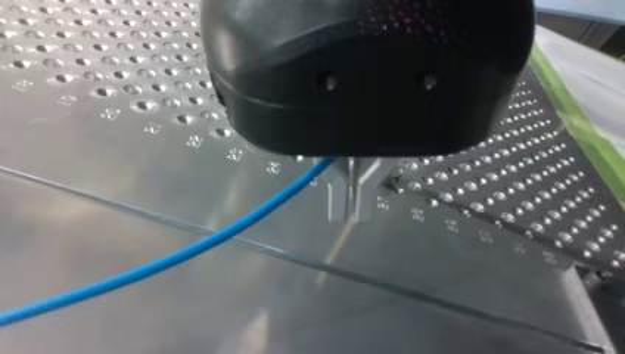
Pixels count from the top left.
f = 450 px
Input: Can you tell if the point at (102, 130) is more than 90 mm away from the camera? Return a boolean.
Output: True
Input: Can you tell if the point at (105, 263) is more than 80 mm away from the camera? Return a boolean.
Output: True
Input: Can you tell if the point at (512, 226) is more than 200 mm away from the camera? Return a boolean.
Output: True
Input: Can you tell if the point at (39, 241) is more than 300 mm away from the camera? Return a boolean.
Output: False
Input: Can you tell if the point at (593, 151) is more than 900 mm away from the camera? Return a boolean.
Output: False
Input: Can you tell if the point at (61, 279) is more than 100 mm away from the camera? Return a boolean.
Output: True
